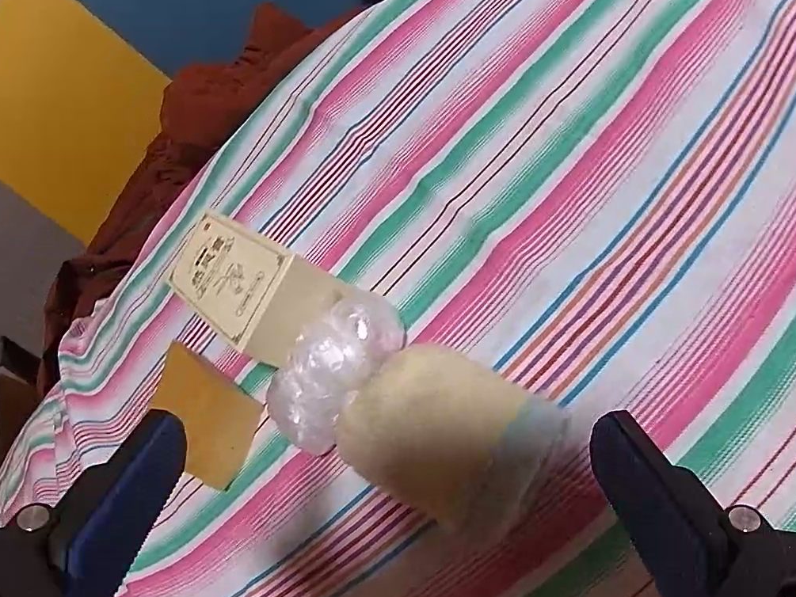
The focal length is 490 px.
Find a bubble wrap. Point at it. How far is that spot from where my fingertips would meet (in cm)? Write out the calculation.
Where the fingertips would meet: at (391, 403), depth ≈ 12.9 cm
Bubble wrap: at (330, 373), depth ≈ 19.4 cm
Forward = object depth - fingertip depth = 19.4 - 12.9 = 6.5 cm
Right of the fingertips ≈ -2.4 cm
Down from the fingertips ≈ 0.6 cm
Straight-line distance = √(forward² + right² + down²) = √(6.5² + (-2.4)² + 0.6²) = 7.0 cm
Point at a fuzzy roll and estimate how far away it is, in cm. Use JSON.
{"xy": [445, 444], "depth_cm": 14.3}
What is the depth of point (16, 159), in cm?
72.3
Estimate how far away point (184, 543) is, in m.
0.237
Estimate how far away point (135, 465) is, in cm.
8.2
